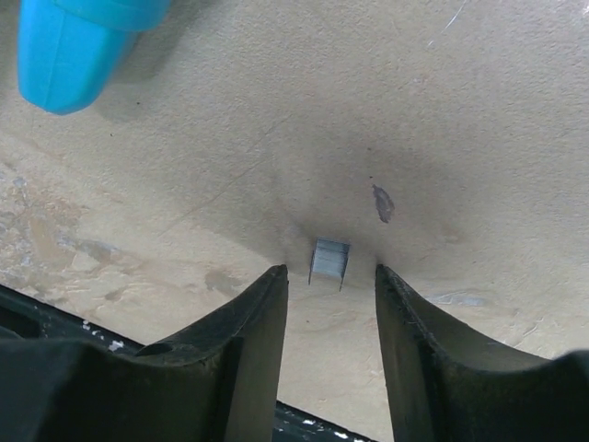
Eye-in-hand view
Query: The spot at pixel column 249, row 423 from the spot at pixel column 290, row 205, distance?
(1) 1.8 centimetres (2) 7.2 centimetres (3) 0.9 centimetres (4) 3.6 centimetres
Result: 2
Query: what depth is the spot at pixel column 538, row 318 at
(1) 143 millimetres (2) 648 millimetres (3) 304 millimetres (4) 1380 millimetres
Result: 1
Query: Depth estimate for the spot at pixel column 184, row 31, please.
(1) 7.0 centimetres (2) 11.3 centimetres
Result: 2
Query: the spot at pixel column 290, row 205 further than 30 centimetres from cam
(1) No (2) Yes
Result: 1
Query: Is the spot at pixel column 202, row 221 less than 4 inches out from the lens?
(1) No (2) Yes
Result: 1
